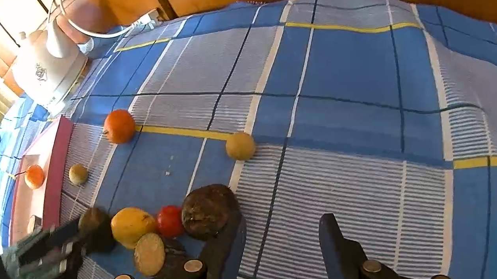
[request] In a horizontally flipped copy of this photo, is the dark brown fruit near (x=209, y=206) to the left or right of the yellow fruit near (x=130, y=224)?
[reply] Left
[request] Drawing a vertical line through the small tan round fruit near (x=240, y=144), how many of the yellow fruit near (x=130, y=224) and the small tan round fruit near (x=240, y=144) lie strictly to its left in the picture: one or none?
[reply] One
